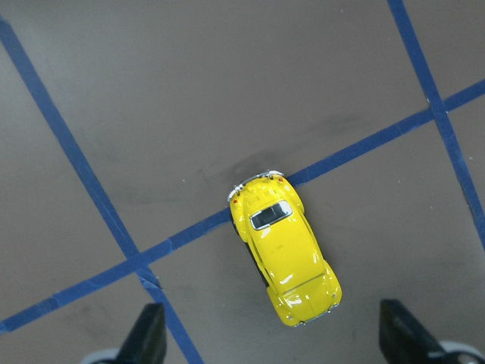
1. I'm about to grab the car. How wide is it? (in mm) No need to be exact.
43 mm
2. The car — how long is it? (in mm) No need to be exact.
106 mm
3. The car — depth? (in mm) No need to be exact.
219 mm
4. From the camera, how far is the blue tape grid at <140, 259>? (in mm) No need to be exact.
247 mm
